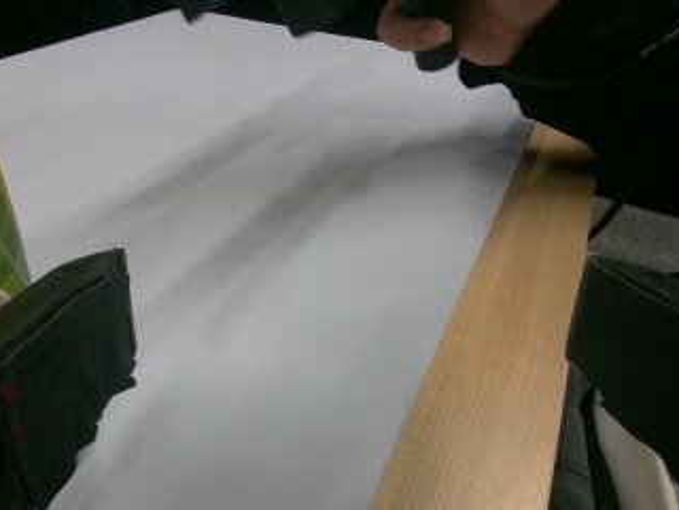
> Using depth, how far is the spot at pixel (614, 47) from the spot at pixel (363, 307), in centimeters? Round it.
It comes to 20 cm.
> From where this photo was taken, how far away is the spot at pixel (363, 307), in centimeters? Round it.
That's 22 cm.
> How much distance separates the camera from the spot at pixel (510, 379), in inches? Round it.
Maybe 9 in.
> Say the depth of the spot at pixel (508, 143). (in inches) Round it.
It's 14 in away.
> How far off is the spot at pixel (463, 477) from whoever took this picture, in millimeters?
Around 178 mm.
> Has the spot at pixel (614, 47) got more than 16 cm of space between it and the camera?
Yes.
